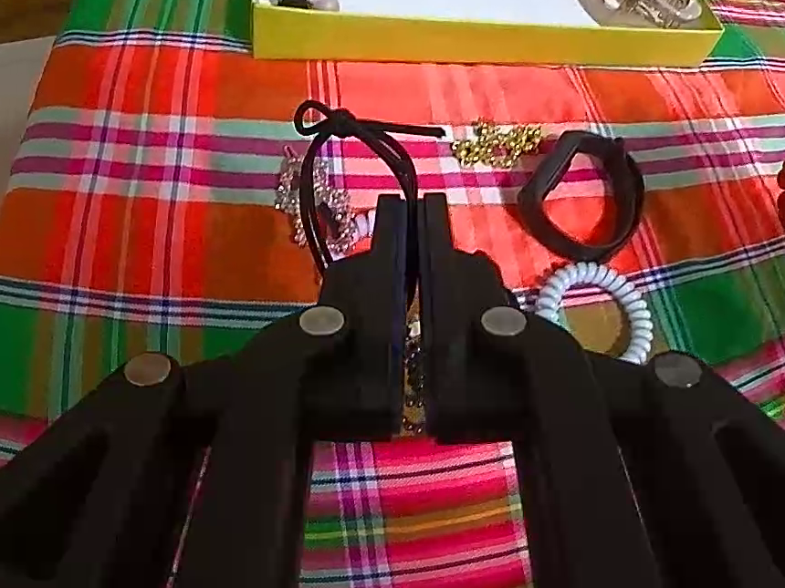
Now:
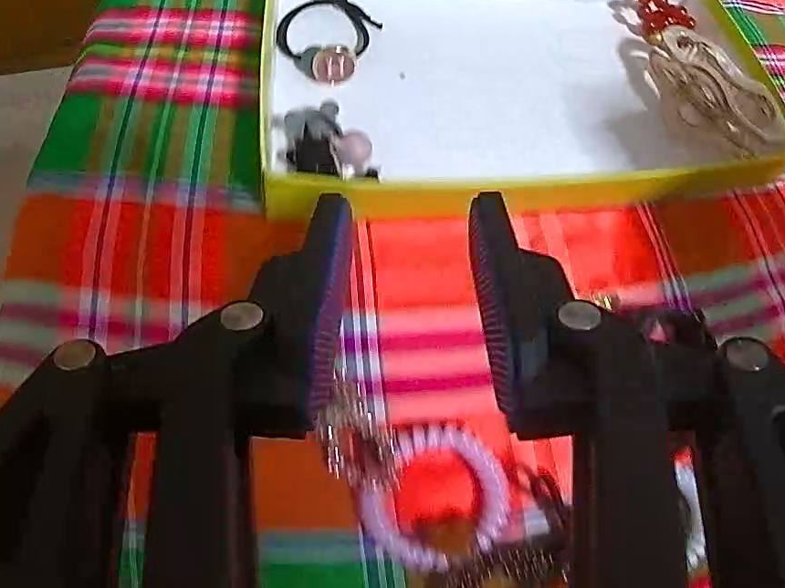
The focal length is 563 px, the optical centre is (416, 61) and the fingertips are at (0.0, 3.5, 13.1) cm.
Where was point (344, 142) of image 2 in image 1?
out of view
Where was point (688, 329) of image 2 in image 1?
[613, 156]
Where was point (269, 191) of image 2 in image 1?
[256, 34]
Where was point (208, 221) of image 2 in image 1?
[205, 59]
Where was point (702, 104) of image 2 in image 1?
out of view
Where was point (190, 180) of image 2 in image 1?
[192, 32]
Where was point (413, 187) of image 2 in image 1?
[370, 16]
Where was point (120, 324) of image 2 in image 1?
[127, 133]
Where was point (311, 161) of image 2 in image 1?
[290, 4]
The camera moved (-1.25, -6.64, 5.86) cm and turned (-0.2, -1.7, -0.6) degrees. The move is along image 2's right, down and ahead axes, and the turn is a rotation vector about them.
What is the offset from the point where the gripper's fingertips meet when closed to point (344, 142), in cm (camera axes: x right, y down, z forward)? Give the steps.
In image 1: out of view, so can't triangulate
Estimated depth ~ 22.8 cm
Right of the camera = (x - centre x) * depth / focal length = (344 - 416) * 22.8 / 563 = -2.9 cm
Down from the camera = (y - centre y) * depth / focal length = (142 - 61) * 22.8 / 563 = 3.3 cm
From the fingertips = (right, down, depth) - fingertips = (-2.9, 3.3, 22.8) - (0.0, 3.5, 13.1) = (-2.9, -0.2, 9.7) cm
Would closing now pinch that exact spot? no
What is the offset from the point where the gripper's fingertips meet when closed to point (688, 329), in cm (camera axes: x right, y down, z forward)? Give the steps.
In image 1: (613, 156)
Lens distortion: too large to triangulate
Estimated depth ~ 19.7 cm
Right of the camera ~ 11.5 cm
Down from the camera ~ 11.3 cm
From the fingertips = (right, down, depth) - fingertips = (11.5, 11.3, 19.7) - (0.0, 3.5, 13.1) = (11.5, 7.8, 6.6) cm
Would closing now pinch that exact spot? no
